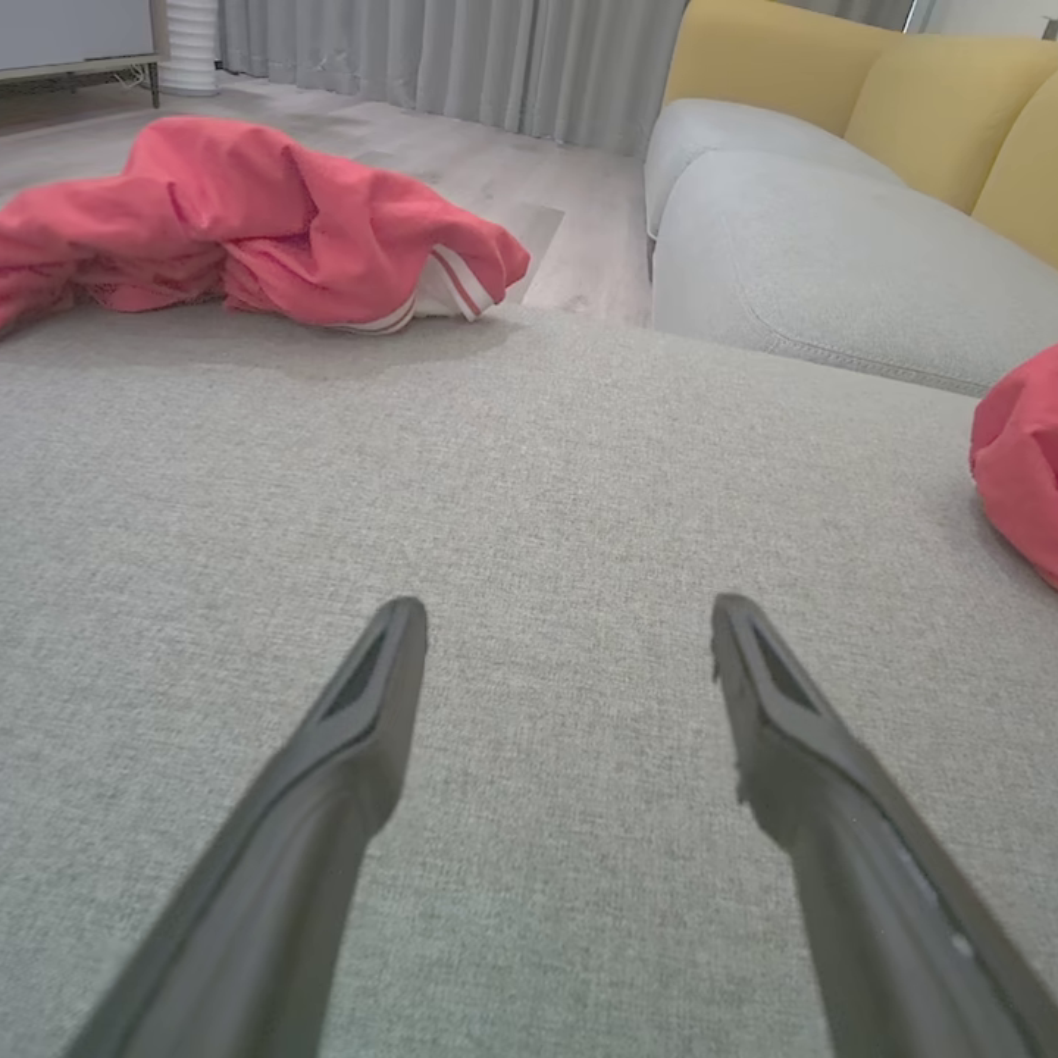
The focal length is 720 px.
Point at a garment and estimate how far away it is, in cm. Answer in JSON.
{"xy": [249, 218], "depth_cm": 29.7}
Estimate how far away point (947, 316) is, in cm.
65.7
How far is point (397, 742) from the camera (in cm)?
8.7
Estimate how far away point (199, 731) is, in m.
0.171
